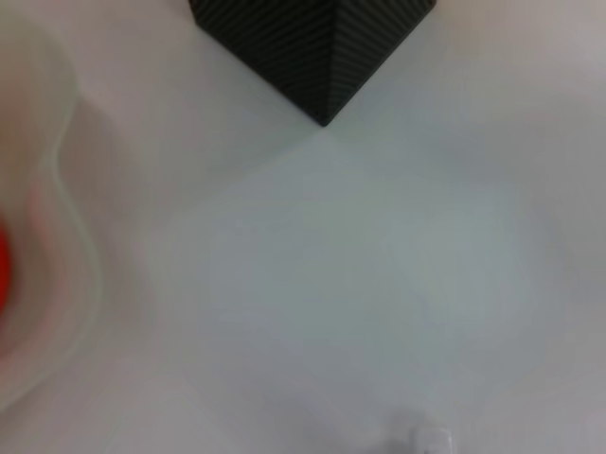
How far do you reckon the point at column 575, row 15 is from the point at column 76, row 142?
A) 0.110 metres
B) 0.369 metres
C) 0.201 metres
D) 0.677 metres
C) 0.201 metres
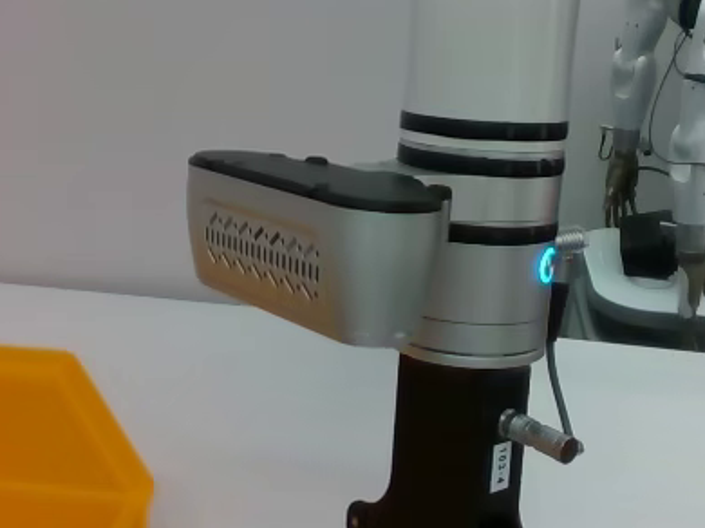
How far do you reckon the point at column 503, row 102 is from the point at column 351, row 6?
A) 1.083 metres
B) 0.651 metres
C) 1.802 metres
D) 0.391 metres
D) 0.391 metres
